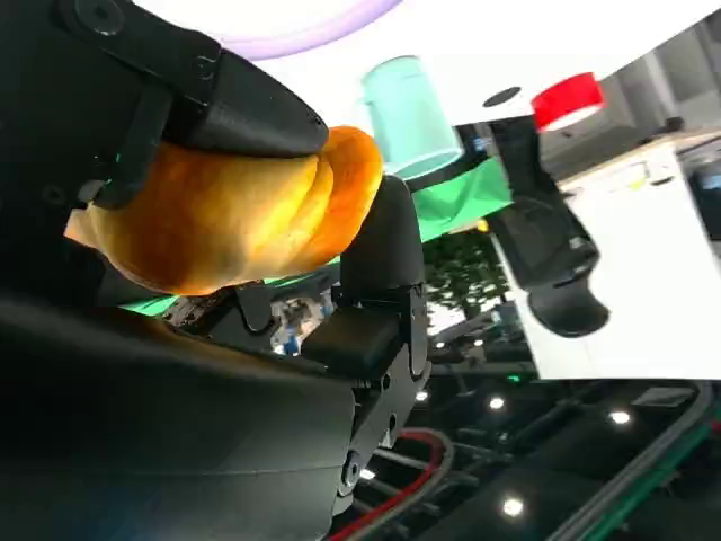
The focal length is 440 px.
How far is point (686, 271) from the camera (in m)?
1.870
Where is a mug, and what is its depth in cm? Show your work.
Location: (411, 113)
Opposite edges: (385, 62), (430, 172)
Apparent span = √((430 − 385)² + (172 − 62)²) = 119 px
Physical span ≈ 11.1 cm
Depth = focal length × physical span ÷ apparent span = 440 × 11.1 ÷ 119 = 41.0 cm
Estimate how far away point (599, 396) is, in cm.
436.1
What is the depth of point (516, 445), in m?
3.918
